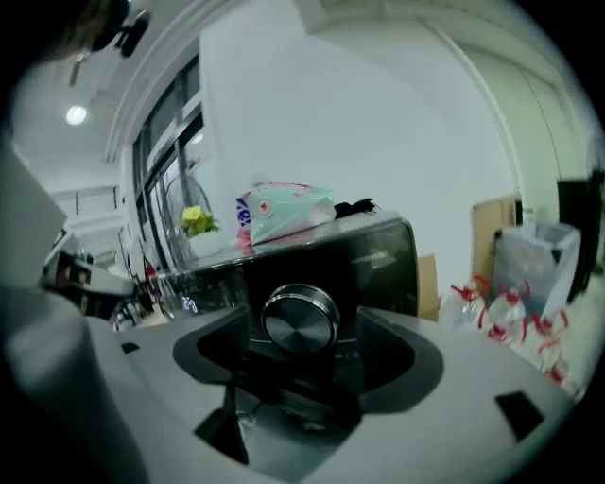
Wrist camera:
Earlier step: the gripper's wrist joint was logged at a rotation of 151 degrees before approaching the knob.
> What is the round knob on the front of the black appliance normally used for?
Turning to adjust a setting
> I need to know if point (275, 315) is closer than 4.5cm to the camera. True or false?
false
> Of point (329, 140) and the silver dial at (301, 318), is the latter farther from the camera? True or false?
false
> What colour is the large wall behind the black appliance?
The wall is white.
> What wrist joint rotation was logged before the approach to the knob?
The logged wrist joint rotation was 151 degrees.
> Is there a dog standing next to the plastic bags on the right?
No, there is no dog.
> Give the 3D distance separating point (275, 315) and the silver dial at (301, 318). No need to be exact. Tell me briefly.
Estimated: 2cm.
